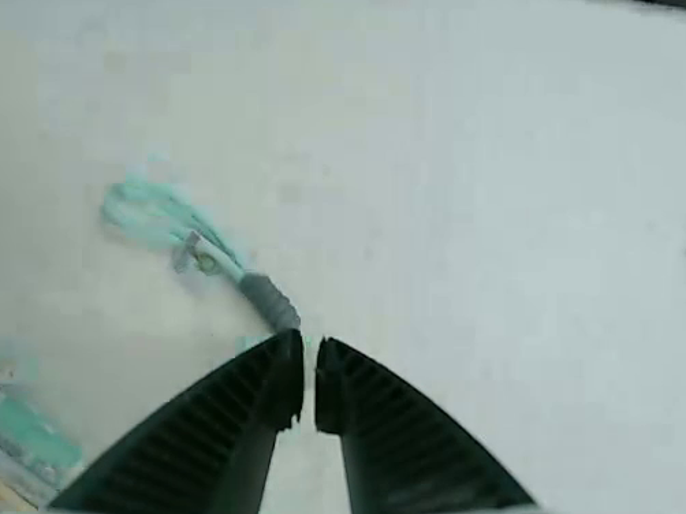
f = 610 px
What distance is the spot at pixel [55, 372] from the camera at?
Around 321 millimeters.
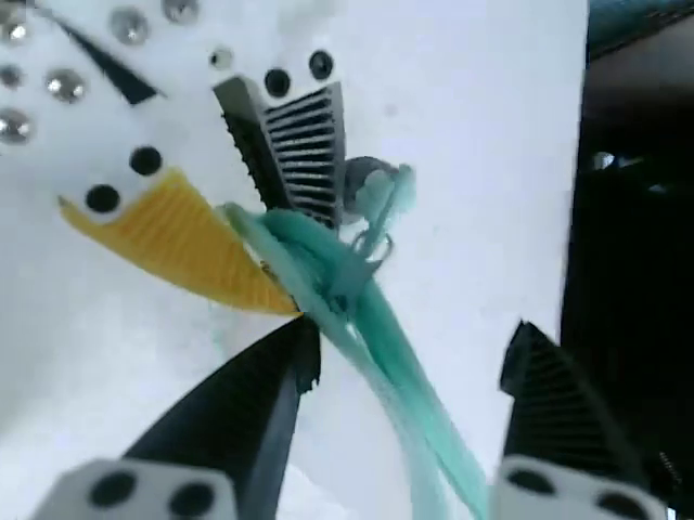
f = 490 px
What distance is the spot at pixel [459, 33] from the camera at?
Around 456 millimeters.
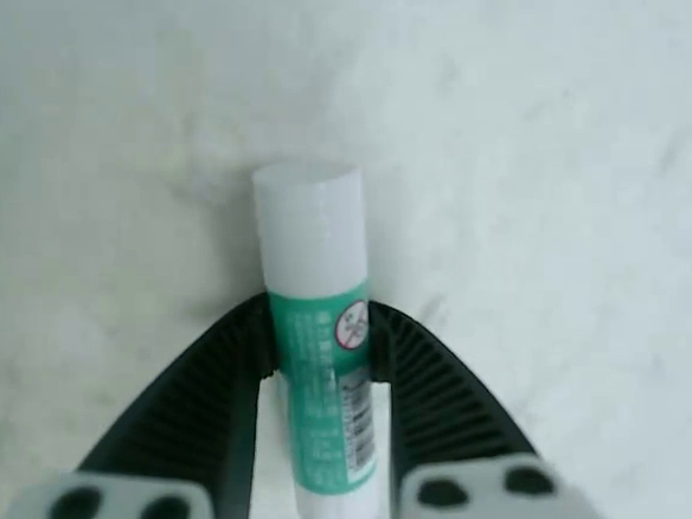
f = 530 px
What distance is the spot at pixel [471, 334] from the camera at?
Around 135 millimeters.
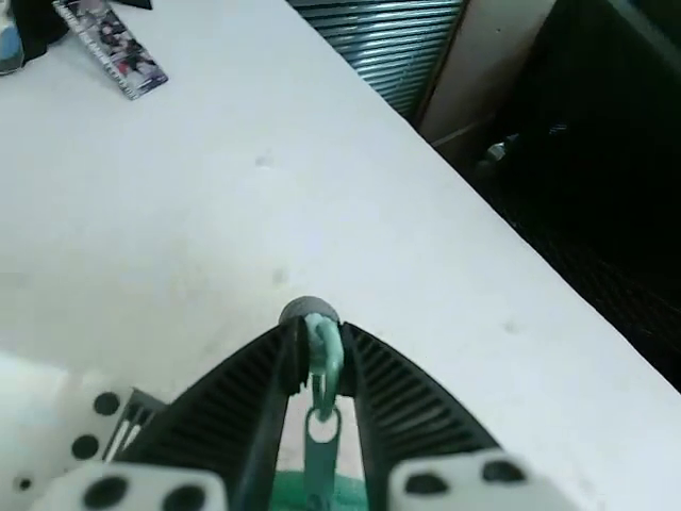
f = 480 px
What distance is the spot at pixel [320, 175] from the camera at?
Around 475 millimeters.
